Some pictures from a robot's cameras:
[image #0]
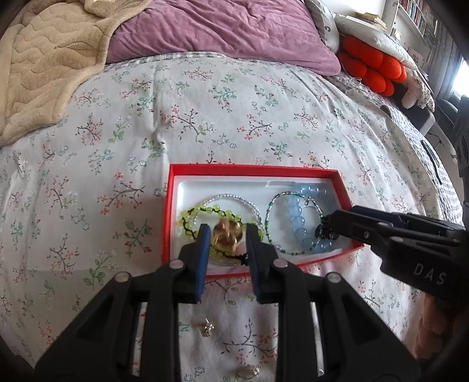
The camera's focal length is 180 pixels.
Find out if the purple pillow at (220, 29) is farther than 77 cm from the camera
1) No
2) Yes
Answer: 1)
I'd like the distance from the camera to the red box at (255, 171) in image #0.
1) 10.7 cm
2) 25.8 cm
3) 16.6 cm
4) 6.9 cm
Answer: 3)
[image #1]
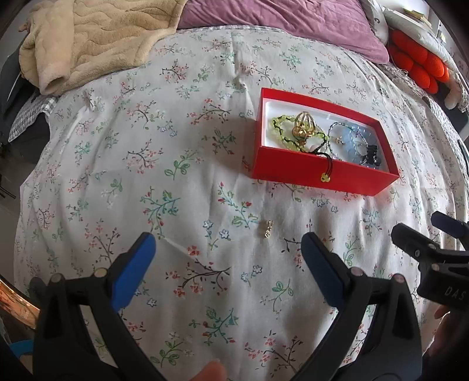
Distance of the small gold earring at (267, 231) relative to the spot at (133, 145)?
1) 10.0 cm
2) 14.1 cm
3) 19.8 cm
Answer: 3)
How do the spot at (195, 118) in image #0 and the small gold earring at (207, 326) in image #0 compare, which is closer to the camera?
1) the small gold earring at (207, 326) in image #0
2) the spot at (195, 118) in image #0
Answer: 1)
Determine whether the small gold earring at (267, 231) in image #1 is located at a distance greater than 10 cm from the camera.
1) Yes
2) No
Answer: 1)
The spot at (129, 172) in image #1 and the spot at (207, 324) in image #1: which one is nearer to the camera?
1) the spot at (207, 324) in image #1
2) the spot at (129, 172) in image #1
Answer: 1)
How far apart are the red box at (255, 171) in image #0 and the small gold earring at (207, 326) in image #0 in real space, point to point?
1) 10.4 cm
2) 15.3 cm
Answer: 2)
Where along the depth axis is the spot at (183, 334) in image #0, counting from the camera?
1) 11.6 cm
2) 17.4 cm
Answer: 1)
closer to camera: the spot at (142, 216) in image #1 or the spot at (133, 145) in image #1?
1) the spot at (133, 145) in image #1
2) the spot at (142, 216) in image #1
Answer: 2)
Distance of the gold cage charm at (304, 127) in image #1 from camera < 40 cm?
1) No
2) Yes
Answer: 2)
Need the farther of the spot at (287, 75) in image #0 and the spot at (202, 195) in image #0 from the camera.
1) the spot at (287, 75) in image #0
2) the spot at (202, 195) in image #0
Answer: 1)
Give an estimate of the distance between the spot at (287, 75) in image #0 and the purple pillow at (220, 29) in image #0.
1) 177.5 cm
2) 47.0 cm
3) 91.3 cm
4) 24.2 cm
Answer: 4)
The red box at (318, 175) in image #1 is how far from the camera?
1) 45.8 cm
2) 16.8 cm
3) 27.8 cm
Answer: 2)
